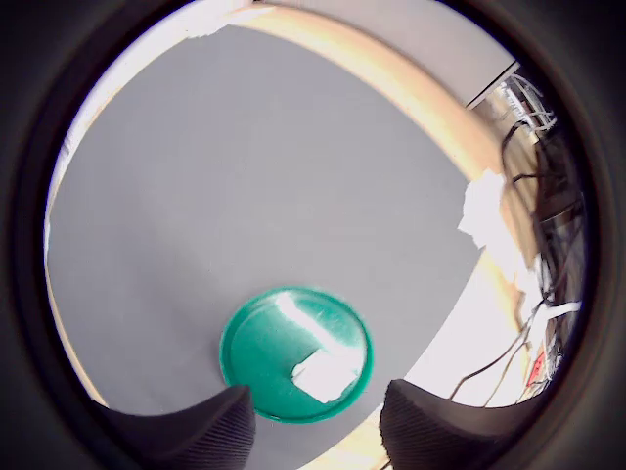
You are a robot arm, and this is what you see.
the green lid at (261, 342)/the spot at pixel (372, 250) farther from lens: The spot at pixel (372, 250).
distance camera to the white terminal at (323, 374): 0.133m.
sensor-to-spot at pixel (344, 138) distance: 0.167m.
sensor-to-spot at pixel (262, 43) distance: 0.176m.
